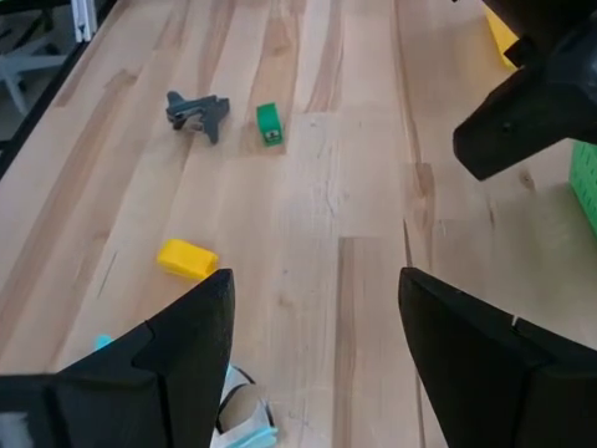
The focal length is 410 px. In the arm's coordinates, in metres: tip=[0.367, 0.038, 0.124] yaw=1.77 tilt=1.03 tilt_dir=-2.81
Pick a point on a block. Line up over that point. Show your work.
Block: at (185, 260)
Going straight down, the gripper lands at: (363, 409)
Offset right in the picture ≈ -0.103 m
Offset up in the picture ≈ 0.090 m
Picture right, in the arm's axes = (cos(yaw), sin(yaw)) = (cos(1.77), sin(1.77)) = (-0.198, 0.980)
Picture up, in the arm's axes = (-sin(yaw), cos(yaw)) = (-0.980, -0.198)
Move = offset right × picture right + offset up × picture up = -0.103 × (-0.198, 0.980) + 0.090 × (-0.980, -0.198) = (-0.068, -0.119) m
Target = tip + move = (0.367, 0.038) + (-0.068, -0.119) = (0.299, -0.081) m
Length of the move = √((-0.068)² + (-0.119)²) = 0.137 m
Lined up to begin with (within 0.02 m)? 0.137 ≥ 0.02, so no
